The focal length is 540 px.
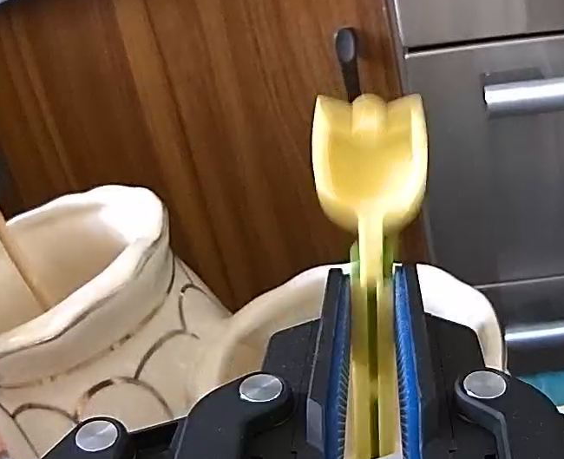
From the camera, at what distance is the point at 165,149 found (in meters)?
0.45

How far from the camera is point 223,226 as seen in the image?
1.553ft

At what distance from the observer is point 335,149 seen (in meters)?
0.15

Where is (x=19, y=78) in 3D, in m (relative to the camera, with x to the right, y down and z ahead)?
(-0.257, -0.132, 0.455)

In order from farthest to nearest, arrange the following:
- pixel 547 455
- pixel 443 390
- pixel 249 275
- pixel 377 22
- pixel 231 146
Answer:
pixel 249 275, pixel 231 146, pixel 377 22, pixel 443 390, pixel 547 455

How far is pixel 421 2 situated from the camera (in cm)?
32.8

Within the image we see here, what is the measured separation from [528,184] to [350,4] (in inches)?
7.56

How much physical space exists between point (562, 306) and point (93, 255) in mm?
406

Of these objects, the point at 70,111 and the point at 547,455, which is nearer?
the point at 547,455

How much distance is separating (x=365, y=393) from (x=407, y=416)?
32 mm

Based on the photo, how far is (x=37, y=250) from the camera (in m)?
0.17

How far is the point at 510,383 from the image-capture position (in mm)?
78

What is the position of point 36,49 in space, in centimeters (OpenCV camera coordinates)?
(-23.1, -15.3, 43.3)

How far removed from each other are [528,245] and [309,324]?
0.36 metres

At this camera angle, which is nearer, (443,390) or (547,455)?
(547,455)

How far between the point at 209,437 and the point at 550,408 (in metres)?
0.05

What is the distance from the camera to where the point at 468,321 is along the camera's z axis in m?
0.13

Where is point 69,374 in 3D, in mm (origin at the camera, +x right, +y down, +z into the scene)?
(-54, 37, 125)

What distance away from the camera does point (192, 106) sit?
418mm

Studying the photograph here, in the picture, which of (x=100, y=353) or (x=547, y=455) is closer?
(x=547, y=455)

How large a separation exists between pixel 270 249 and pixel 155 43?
200 mm

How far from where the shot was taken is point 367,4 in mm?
340

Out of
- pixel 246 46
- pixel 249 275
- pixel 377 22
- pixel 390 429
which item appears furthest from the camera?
pixel 249 275
